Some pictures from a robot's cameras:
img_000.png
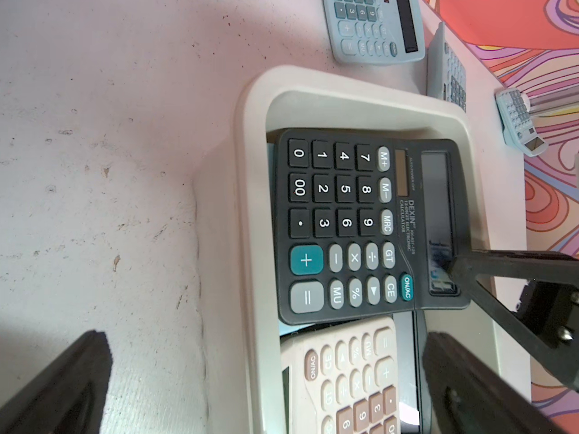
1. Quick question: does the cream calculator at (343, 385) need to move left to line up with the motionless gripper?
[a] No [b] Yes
[b] Yes
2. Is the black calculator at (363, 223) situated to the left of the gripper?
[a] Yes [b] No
[b] No
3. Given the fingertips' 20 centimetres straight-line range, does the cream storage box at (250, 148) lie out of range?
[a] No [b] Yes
[a] No
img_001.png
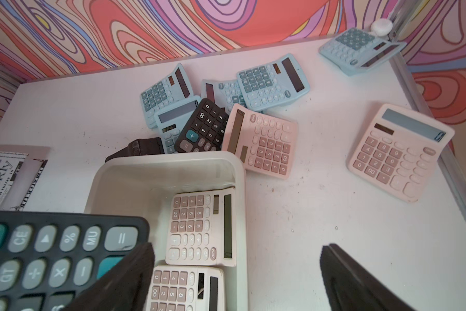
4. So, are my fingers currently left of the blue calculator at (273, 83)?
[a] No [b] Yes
[b] Yes
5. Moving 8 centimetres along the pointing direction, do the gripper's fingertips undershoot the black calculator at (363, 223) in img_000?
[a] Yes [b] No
[a] Yes
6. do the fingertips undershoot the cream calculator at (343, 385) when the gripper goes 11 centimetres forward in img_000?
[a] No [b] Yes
[a] No
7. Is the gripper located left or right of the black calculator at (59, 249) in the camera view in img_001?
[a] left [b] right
[b] right
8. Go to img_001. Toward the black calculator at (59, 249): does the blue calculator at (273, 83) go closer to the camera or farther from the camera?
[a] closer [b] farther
[a] closer
